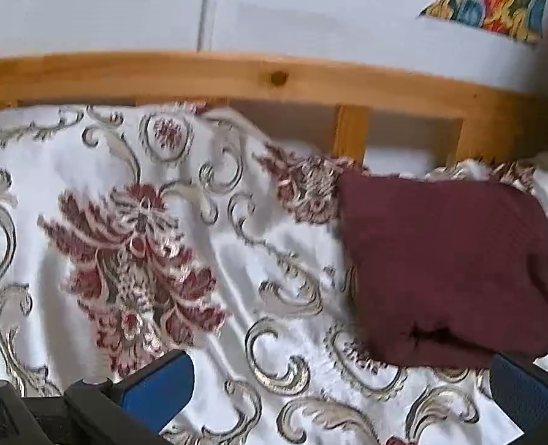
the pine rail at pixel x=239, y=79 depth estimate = 545 mm.
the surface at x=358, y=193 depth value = 500 mm.
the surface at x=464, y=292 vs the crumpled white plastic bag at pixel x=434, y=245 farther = Not in frame.
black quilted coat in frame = No.
